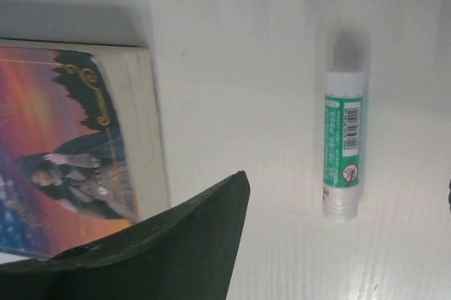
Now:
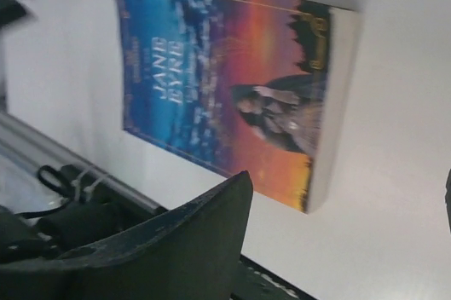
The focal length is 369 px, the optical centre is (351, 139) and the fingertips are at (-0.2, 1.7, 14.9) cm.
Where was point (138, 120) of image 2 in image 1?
out of view
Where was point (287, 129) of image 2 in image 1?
[98, 195]
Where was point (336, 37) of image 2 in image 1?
[112, 87]
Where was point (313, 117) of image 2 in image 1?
[120, 178]
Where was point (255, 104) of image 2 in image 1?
[52, 175]
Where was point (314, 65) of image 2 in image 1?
[101, 121]
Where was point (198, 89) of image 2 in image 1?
out of view
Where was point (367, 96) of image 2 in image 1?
[184, 139]
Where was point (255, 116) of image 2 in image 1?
[57, 188]
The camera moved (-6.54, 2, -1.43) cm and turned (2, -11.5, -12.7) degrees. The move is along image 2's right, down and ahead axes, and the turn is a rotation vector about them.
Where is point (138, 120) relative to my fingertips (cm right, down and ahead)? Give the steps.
In image 1: out of view, so can't triangulate
Depth by eye ≈ 33.2 cm
Right of the camera ≈ -19.4 cm
Down from the camera ≈ -1.8 cm
From the fingertips = (right, down, depth) − fingertips = (-19.4, -1.8, 33.2) − (-0.2, 1.7, 14.9) = (-19.2, -3.5, 18.3) cm
Between the fingers? no
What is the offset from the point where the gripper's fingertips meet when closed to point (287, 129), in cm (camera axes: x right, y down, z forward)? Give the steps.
In image 1: (98, 195)
Lens distortion: small
With the camera's turn undone = (98, 195) rotated by (-2, 11.5, 12.7) degrees = (187, 158)
Disparity in x = 187 − 287 = -100 px
Pixels from centre = 187 − 351 = -164 px
Depth = (focal length × move right − pixels from centre × move ahead) ÷ disparity = (369 × (-6.54) − (-164) × (-1.43)) ÷ (-100) = (-2413.26 − 234.52) ÷ (-100) = -2647.78 ÷ (-100) = 26.5 cm
Right of the camera = (x − centre x) × depth ÷ focal length = (287 − 351) × 26.5 ÷ 369 = -4.6 cm
Down from the camera = (y − centre y) × depth ÷ focal length = (129 − 139) × 26.5 ÷ 369 = -0.7 cm
From the fingertips = (right, down, depth) − fingertips = (-4.6, -0.7, 26.5) − (-0.2, 1.7, 14.9) = (-4.4, -2.4, 11.6) cm
Between the fingers? no
